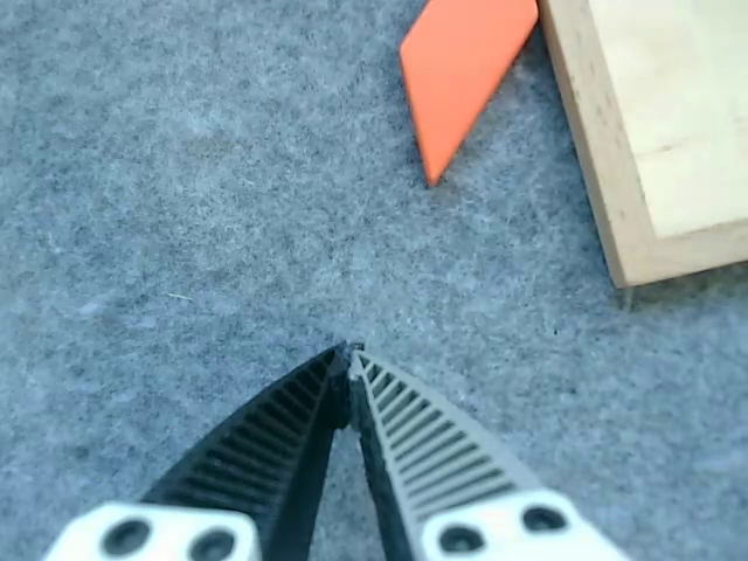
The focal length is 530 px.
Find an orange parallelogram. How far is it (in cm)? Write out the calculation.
Location: (463, 43)
Edge pixels: (403, 42), (489, 96)
Span in the image = √((489 − 403)² + (96 − 42)²) = 102 px
Actual span ≈ 2.5 cm
Distance from the camera = focal length × actual span ÷ span in the image = 530 × 2.5 ÷ 102 = 13.0 cm
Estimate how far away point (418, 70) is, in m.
0.127
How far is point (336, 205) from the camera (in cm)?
13.7
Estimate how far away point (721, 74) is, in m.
0.125
